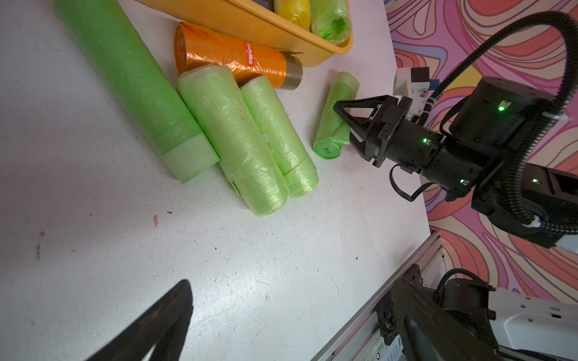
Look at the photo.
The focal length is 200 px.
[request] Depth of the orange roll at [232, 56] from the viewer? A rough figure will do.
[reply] 0.21 m, roughly.
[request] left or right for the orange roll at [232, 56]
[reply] The orange roll at [232, 56]? left.
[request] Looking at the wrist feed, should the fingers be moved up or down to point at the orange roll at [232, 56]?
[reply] Go up.
